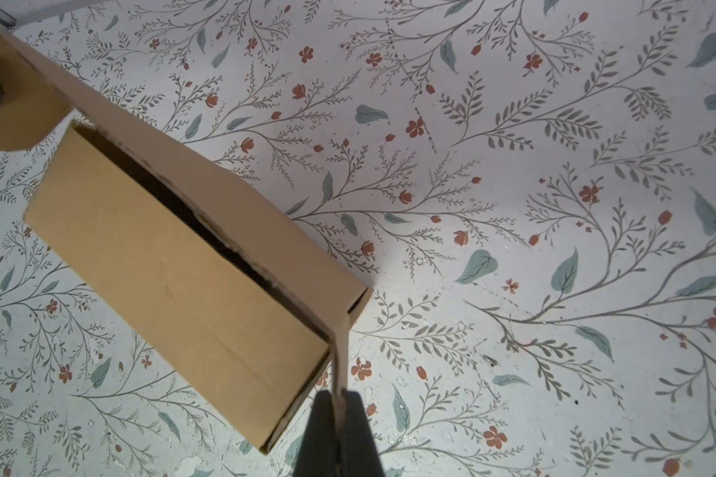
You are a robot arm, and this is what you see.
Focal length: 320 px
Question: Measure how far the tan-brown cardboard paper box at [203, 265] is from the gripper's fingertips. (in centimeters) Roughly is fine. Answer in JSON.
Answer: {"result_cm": 8}

